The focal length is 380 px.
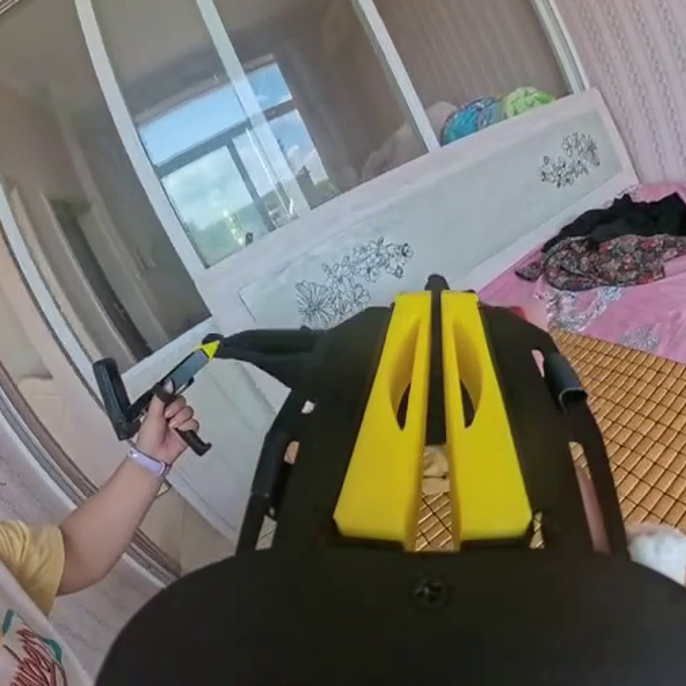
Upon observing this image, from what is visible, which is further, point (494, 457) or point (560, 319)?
point (560, 319)

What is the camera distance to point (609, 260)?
86.8cm

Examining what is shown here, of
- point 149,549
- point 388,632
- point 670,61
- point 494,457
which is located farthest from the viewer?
point 149,549

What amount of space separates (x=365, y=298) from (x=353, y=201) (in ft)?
0.96

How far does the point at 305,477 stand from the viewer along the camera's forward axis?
0.232 feet

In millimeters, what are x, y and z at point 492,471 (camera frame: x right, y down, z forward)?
(26, 24, 65)

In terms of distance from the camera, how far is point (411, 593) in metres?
0.05

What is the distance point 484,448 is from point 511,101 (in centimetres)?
166.5

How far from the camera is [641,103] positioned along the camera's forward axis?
987mm

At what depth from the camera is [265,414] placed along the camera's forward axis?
1.31 m

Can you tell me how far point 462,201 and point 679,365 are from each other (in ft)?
2.72

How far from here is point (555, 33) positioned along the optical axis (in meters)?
1.09

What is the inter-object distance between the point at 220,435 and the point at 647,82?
2.12 metres

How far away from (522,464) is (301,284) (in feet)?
3.45

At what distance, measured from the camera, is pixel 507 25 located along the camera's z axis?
4.138ft

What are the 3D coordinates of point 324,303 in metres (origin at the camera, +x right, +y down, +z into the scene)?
(-0.055, -0.114, 1.105)

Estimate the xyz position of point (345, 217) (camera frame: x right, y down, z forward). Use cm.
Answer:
(-0.3, -36.1, 107.1)

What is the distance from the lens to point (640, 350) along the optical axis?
2.057 feet

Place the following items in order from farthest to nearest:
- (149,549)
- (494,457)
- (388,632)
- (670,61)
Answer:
(149,549) → (670,61) → (494,457) → (388,632)

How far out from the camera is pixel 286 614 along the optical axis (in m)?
0.05

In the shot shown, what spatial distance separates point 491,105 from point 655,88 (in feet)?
2.31

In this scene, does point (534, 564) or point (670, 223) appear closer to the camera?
point (534, 564)

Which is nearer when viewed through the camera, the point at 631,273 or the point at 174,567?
the point at 631,273
